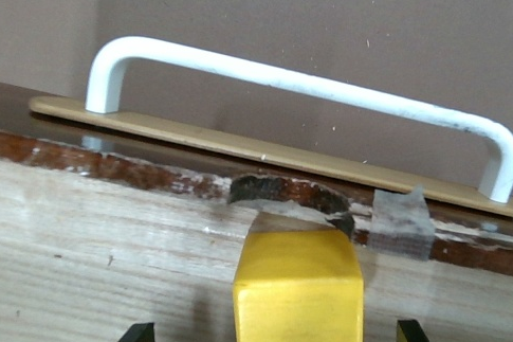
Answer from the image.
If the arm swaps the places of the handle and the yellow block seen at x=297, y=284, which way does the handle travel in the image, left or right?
right
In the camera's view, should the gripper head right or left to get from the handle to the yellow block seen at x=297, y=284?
right
